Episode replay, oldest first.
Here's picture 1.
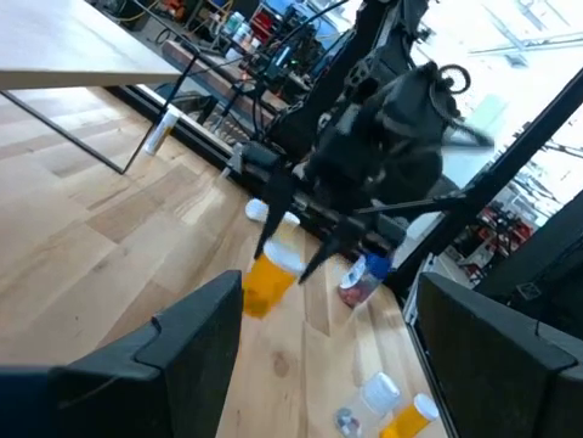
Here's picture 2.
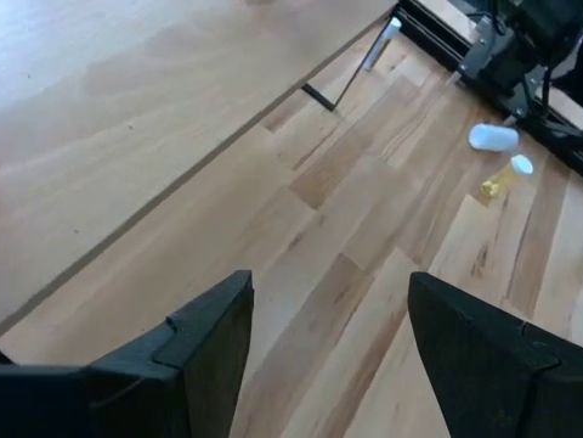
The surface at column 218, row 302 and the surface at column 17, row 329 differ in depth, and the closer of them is the surface at column 218, row 302.
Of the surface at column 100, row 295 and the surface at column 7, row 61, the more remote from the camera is the surface at column 100, row 295.
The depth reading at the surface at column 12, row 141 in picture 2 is 0.19 m.
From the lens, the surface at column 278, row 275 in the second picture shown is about 0.36 m away.
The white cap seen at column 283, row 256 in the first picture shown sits 0.37 m from the camera.
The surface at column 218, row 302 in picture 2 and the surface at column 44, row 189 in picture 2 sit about 0.14 m from each other.
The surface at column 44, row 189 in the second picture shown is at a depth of 0.18 m.
